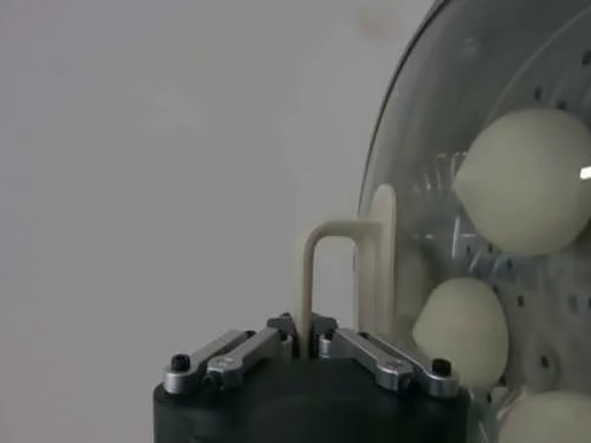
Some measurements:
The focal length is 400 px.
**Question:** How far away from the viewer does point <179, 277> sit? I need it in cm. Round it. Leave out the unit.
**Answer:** 50

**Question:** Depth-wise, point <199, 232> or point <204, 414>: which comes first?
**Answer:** point <204, 414>

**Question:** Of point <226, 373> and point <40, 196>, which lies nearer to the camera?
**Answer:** point <226, 373>

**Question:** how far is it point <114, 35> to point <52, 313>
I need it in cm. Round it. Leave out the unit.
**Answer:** 36

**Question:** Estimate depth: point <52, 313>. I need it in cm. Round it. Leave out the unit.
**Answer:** 47

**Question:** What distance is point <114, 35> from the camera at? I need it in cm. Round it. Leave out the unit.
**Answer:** 49

